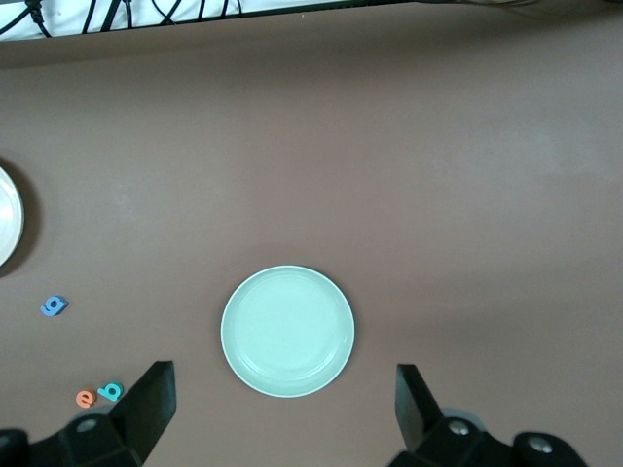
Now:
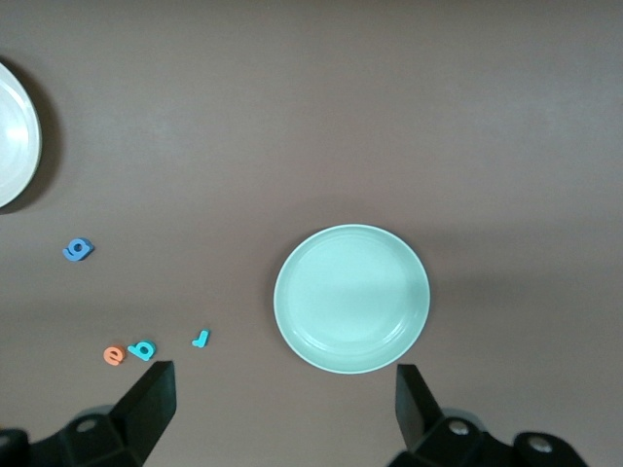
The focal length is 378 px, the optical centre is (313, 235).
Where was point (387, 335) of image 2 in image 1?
[323, 360]
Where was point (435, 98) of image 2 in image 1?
[341, 160]
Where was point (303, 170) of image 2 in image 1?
[239, 225]
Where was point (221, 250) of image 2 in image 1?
[176, 297]
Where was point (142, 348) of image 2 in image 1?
[110, 390]
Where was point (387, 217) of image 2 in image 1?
[313, 258]
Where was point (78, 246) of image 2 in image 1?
[54, 303]
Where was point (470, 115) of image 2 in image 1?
[371, 171]
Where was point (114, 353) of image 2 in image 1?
[85, 397]
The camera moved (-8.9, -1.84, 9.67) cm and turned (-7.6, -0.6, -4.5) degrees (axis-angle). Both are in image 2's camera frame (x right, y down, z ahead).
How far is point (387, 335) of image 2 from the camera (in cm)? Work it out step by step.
Same point in image 1: (323, 360)
Lens distortion: small
Without the rotation = (323, 360) rotated by (7.6, 0.6, 4.5) degrees = (319, 307)
Disparity in x = 319 - 387 = -68 px
Pixels from centre = 319 - 313 = 6 px
Depth = (focal length * move right - pixels from centre * move ahead) / disparity = (378 * (-8.9) - 6 * 9.67) / (-68) = (-3364.2 - 58.02) / (-68) = -3422.22 / (-68) = 50.3 cm
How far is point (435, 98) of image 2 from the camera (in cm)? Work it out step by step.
Same point in image 1: (341, 160)
Lens distortion: small
Without the rotation = (341, 160) rotated by (7.6, 0.6, 4.5) degrees = (354, 109)
Disparity in x = 354 - 435 = -81 px
Pixels from centre = 354 - 313 = 41 px
Depth = (focal length * move right - pixels from centre * move ahead) / disparity = (378 * (-8.9) - 41 * 9.67) / (-81) = (-3364.2 - 396.47) / (-81) = -3760.67 / (-81) = 46.4 cm
